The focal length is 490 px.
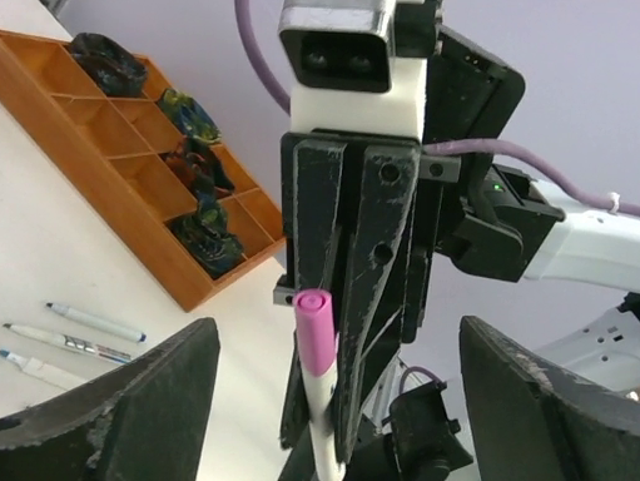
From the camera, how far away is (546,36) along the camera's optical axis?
0.627m

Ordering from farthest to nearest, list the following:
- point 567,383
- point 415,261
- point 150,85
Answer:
point 150,85 > point 415,261 > point 567,383

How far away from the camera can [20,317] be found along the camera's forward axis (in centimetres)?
38.4

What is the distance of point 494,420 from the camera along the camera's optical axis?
109 mm

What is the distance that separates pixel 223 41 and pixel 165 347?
70.3 cm

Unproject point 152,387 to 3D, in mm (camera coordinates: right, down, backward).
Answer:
(-33, 29, -96)

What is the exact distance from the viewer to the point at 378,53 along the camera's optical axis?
7.26 inches

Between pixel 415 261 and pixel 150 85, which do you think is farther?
pixel 150 85

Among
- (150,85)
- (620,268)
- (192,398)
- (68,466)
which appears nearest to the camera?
(68,466)

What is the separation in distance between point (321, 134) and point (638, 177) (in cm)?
60.9

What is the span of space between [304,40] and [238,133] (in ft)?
1.952

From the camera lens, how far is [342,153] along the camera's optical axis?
0.199m

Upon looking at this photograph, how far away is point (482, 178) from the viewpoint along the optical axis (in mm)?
288

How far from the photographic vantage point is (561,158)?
66.2cm

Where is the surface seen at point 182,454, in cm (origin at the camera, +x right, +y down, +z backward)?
(-3.2, 5.0, -11.3)

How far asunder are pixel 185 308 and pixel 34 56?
0.332 metres

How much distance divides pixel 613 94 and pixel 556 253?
0.426 m

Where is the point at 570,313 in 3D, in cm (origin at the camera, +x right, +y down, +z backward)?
(38.6, 11.3, -72.6)

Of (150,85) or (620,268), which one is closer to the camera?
(620,268)

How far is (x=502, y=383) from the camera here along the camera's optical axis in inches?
4.06

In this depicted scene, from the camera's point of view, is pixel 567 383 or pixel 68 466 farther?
pixel 567 383

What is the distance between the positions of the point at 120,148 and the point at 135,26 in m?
0.280

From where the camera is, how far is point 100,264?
0.479m
